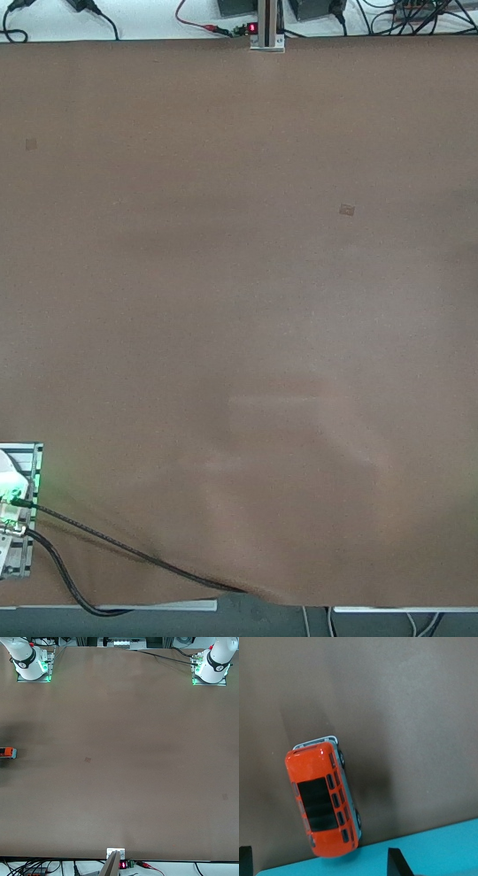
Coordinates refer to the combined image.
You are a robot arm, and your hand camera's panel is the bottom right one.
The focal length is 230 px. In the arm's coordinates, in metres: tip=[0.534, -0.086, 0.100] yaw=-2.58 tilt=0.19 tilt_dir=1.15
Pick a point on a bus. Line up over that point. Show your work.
Bus: at (323, 800)
Where the gripper would land: (333, 823)
Error right in the image ≈ -0.009 m
Error up in the image ≈ 0.022 m
Image right, in the arm's axes = (cos(yaw), sin(yaw)) = (cos(-2.58), sin(-2.58)) = (-0.846, -0.533)
Image up, in the arm's axes = (-sin(yaw), cos(yaw)) = (0.533, -0.846)
Move = error right × image right + error up × image up = -0.009 × (-0.846, -0.533) + 0.022 × (0.533, -0.846) = (0.019, -0.014) m
Goal = tip + move = (0.534, -0.086) + (0.019, -0.014) = (0.553, -0.100) m
Length of the move = √(0.019² + (-0.014)²) = 0.024 m
Lined up already (within 0.02 m)? 0.024 ≥ 0.02, so no
